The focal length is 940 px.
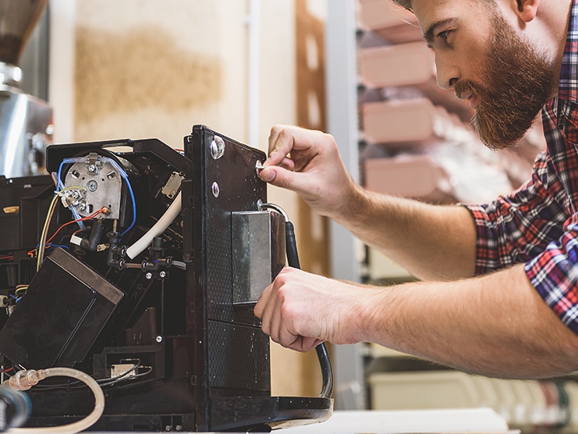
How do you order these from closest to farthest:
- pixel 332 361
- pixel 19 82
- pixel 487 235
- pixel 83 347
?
pixel 83 347
pixel 487 235
pixel 19 82
pixel 332 361

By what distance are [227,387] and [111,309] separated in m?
0.19

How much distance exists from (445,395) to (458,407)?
0.06m

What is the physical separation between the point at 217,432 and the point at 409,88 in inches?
87.3

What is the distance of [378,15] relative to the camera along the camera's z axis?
3.25 metres

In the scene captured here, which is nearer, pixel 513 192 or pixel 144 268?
pixel 144 268

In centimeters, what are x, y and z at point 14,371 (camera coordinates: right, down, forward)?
(-40, 22, 135)

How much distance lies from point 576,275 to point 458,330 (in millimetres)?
160

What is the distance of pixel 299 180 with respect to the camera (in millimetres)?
1648

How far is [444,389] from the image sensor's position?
307 cm

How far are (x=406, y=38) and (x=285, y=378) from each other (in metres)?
1.25

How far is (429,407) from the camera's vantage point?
3063 millimetres

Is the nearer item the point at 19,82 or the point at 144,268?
the point at 144,268

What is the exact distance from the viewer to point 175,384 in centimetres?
126

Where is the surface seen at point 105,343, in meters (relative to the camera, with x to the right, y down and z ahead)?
(-0.26, 0.18, 1.31)

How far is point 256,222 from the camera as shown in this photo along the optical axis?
137cm

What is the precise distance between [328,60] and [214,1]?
0.55 metres

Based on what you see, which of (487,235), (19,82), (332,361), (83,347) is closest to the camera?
(83,347)

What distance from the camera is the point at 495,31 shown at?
4.84 feet

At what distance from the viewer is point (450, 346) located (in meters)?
1.21

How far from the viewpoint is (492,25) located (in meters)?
1.47

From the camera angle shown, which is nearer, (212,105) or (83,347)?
(83,347)

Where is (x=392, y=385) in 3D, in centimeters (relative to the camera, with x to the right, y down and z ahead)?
(34, 55, 311)
